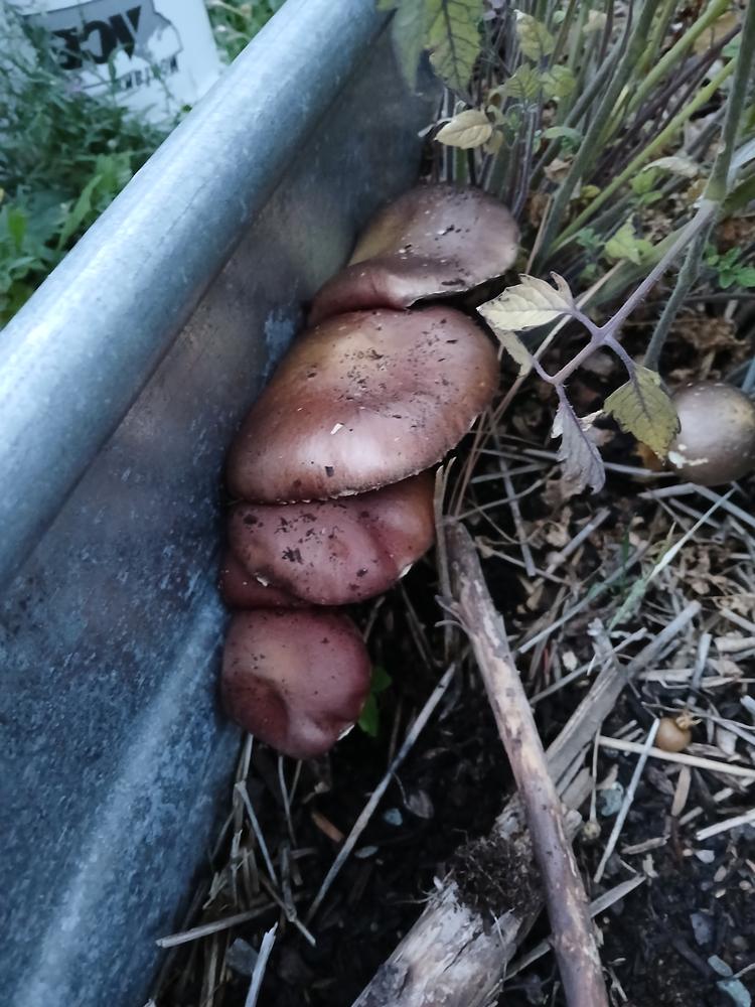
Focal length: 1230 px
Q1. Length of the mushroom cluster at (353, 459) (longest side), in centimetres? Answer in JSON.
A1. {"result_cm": 26.1}

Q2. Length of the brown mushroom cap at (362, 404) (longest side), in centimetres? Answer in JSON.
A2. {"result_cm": 12.8}

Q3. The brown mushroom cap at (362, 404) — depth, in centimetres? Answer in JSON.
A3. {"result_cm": 52.5}

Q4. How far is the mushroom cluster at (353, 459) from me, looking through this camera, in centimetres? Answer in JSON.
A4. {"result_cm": 51.4}

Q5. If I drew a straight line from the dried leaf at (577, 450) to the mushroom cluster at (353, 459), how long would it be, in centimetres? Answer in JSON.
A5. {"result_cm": 9.7}

